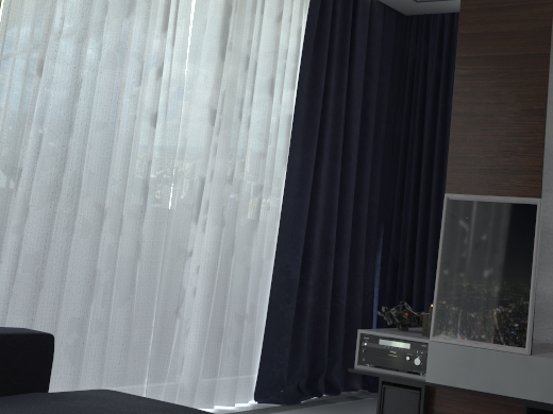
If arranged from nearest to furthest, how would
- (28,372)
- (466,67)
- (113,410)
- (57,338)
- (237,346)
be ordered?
(113,410)
(28,372)
(57,338)
(466,67)
(237,346)

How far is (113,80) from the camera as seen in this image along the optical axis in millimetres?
4397

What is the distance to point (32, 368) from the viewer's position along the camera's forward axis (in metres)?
3.43

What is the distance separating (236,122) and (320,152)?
2.73 ft

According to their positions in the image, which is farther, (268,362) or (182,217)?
(268,362)

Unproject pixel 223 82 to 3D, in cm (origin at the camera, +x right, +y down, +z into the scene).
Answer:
(-28, -67, 501)

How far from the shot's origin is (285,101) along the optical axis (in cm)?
549

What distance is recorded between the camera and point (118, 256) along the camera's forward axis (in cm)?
451

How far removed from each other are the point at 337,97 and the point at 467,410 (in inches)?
87.3

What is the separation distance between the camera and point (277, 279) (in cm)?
550

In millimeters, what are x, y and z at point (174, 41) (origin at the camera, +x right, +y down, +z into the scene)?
(-513, -833, 4736)

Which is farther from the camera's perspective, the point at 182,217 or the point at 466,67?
the point at 182,217

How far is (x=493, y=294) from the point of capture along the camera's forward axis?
14.3 ft

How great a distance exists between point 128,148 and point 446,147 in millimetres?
2502

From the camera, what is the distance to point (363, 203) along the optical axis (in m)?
6.12

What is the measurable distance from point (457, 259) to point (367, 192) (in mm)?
1707

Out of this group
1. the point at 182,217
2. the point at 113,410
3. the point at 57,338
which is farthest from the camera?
the point at 182,217

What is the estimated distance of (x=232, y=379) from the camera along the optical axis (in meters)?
5.23

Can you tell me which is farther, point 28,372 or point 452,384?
point 452,384

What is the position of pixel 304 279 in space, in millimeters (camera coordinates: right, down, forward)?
(173, 430, 5723)

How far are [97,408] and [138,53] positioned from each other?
6.45 ft

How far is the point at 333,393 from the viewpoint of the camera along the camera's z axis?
599 cm

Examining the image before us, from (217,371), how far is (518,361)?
1.65 m
